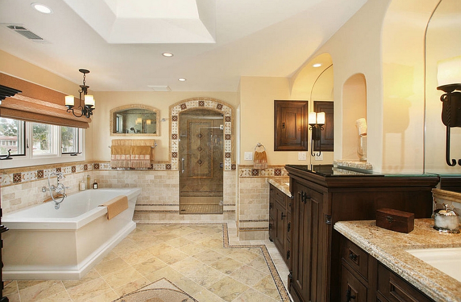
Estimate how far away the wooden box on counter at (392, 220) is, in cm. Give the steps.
Edges: (375, 216), (414, 224)
True size ≈ 21.3 cm
Apparent size = √((414 - 375)² + (224 - 216)²) = 40 px
Focal length ≈ 220 px
Depth = focal length · true size / apparent size = 220 · 21.3 / 40 = 117.2 cm
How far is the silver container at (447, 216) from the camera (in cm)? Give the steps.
Edges: (446, 203), (446, 232)
True size ≈ 15.4 cm
Apparent size = 232 - 203 = 29 px
Depth = focal length · true size / apparent size = 220 · 15.4 / 29 = 116.8 cm
